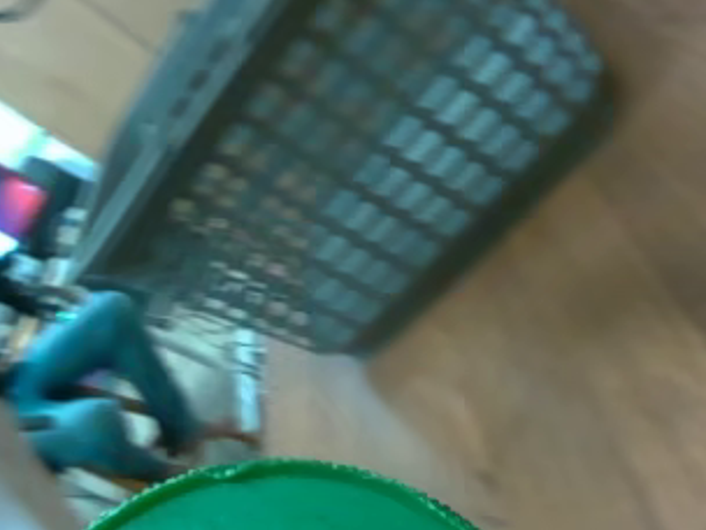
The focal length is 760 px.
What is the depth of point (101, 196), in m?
0.66
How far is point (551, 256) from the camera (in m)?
0.57
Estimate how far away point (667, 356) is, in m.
0.44
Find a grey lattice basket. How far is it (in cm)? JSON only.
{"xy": [370, 108], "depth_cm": 53.2}
